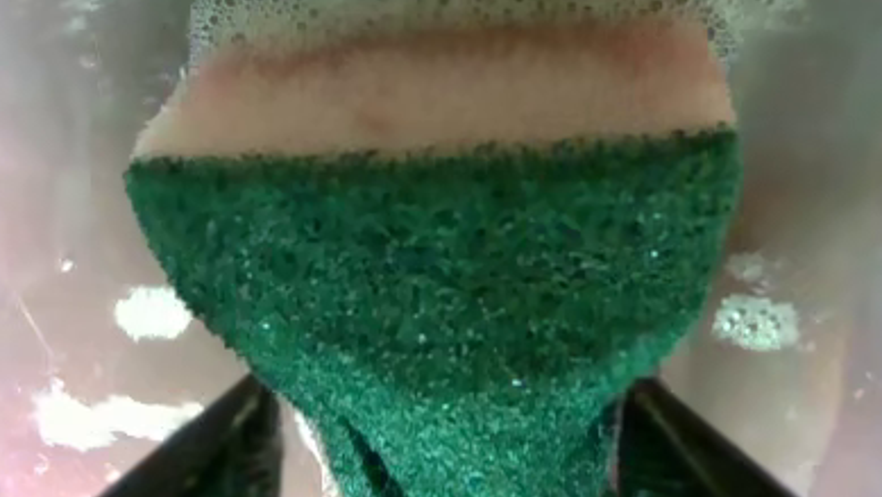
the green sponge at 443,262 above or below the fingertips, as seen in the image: above
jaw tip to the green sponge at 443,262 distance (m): 0.038
